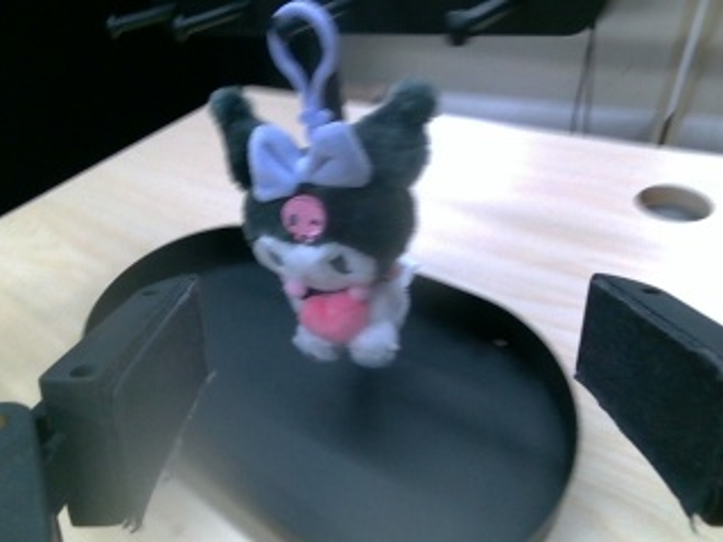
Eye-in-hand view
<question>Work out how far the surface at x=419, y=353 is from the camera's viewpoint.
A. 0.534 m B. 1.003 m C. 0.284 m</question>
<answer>C.</answer>
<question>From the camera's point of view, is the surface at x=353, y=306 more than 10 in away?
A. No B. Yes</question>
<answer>A.</answer>
